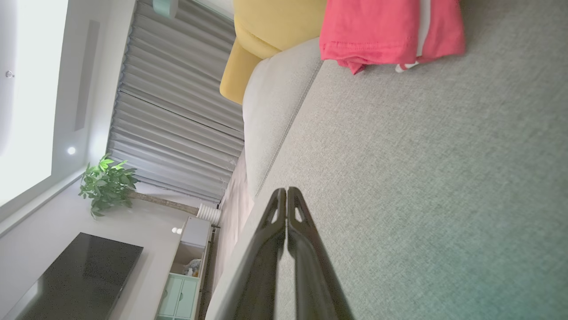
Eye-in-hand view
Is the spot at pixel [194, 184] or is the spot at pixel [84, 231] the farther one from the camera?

The spot at pixel [194, 184].

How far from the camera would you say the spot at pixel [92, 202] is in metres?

2.84 m.

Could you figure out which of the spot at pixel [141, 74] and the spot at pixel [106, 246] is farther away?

The spot at pixel [141, 74].

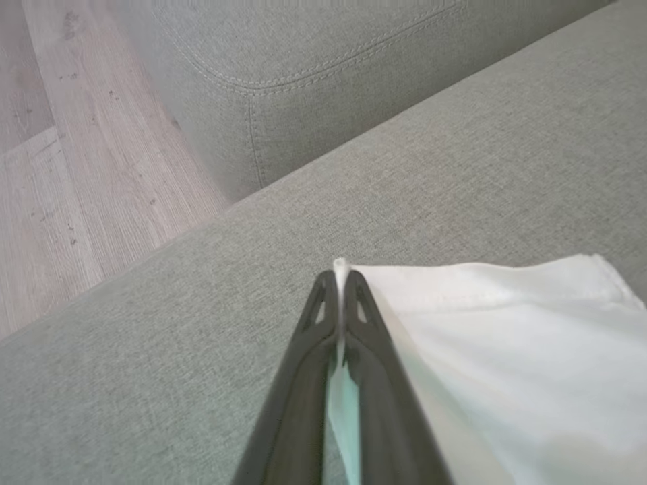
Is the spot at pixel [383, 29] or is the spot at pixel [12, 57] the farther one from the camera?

The spot at pixel [12, 57].

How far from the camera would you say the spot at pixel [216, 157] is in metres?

0.32 m.

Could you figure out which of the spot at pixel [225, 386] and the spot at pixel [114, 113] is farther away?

The spot at pixel [114, 113].

